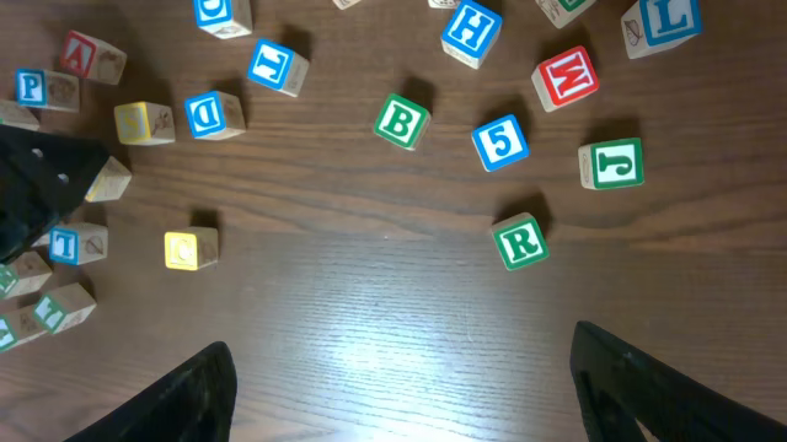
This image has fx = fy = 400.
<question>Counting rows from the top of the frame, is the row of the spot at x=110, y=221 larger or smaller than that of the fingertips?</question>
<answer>Smaller.</answer>
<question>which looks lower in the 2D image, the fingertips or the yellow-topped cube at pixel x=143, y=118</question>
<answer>The fingertips.</answer>
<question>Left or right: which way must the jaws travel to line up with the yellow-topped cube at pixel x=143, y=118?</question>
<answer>Left.</answer>
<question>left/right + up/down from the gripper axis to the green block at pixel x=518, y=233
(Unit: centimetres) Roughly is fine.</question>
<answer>Right: 9 centimetres, down: 5 centimetres.</answer>
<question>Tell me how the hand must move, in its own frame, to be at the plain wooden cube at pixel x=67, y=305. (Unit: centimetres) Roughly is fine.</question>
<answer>Left: 30 centimetres, down: 15 centimetres, forward: 22 centimetres.</answer>
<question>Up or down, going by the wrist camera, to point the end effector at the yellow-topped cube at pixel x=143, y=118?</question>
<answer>Up.</answer>
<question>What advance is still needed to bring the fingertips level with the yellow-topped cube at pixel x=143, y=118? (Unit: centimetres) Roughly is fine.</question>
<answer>Approx. 25 centimetres.</answer>
